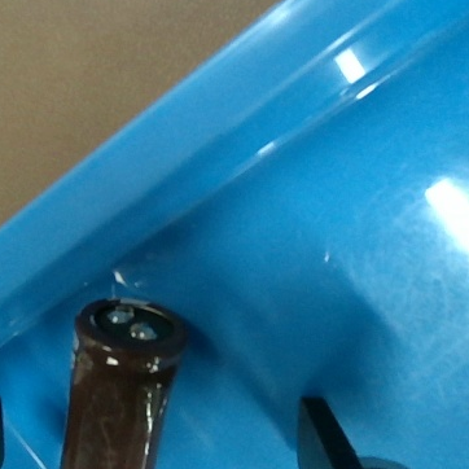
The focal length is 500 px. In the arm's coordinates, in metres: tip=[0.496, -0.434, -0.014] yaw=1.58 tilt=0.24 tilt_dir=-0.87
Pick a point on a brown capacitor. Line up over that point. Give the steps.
Brown capacitor: at (118, 421)
Spot straight below the gripper: (150, 426)
Offset right in the image: about 0.002 m
Offset up in the image: about 0.026 m
Image right, in the arm's axes = (cos(yaw), sin(yaw)) = (cos(1.58), sin(1.58)) = (-0.009, 1.000)
Image up, in the arm's axes = (-sin(yaw), cos(yaw)) = (-1.000, -0.009)
Move = offset right * image right + offset up * image up = 0.002 * (-0.009, 1.000) + 0.026 * (-1.000, -0.009) = (-0.026, 0.002) m
New position = tip + move = (0.496, -0.434) + (-0.026, 0.002) = (0.470, -0.432) m
Length of the move = sqrt((-0.026)^2 + 0.002^2) = 0.026 m
Lined up to begin with (within 0.02 m)? 0.026 >= 0.02, so no
